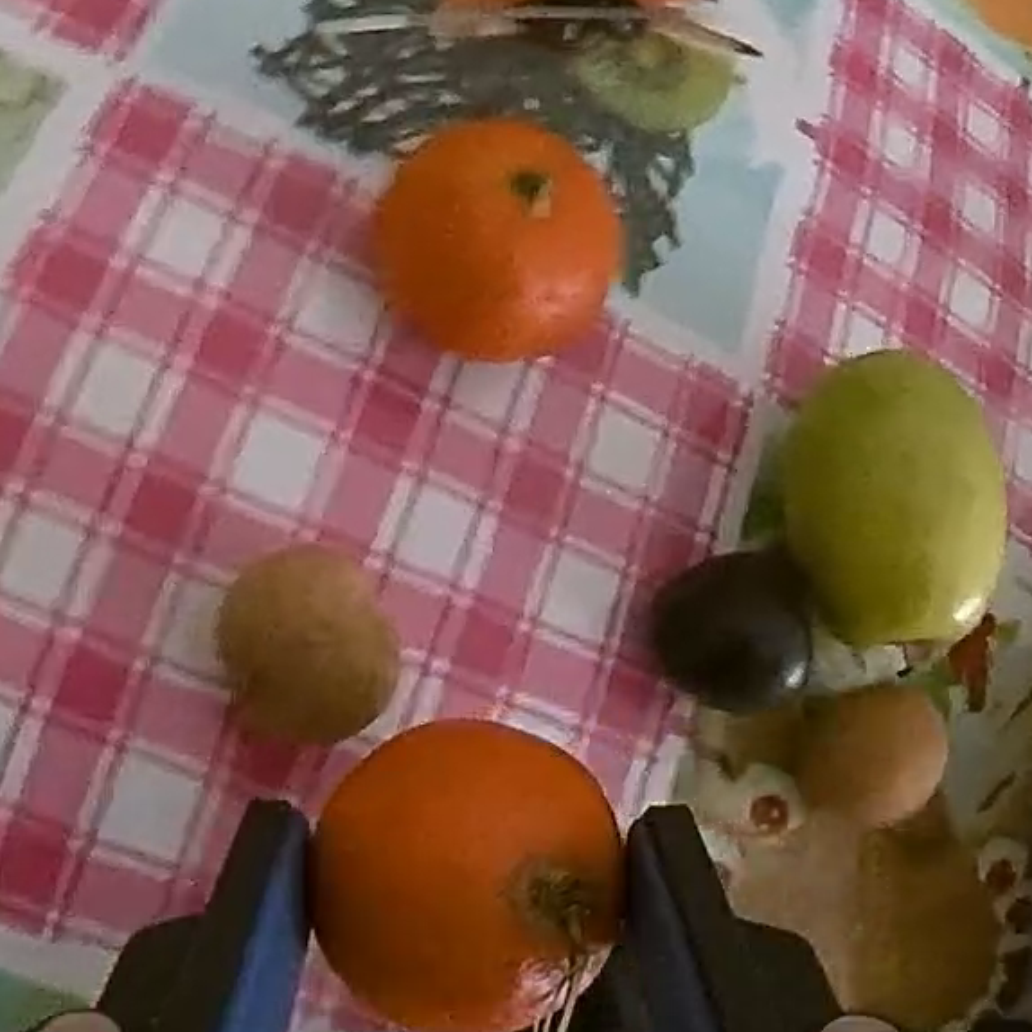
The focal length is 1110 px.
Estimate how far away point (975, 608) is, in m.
0.17
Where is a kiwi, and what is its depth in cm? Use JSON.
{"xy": [301, 626], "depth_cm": 13.8}
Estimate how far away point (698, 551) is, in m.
0.19
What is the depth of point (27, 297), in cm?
14.9
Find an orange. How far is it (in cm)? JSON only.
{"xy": [470, 853], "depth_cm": 11.0}
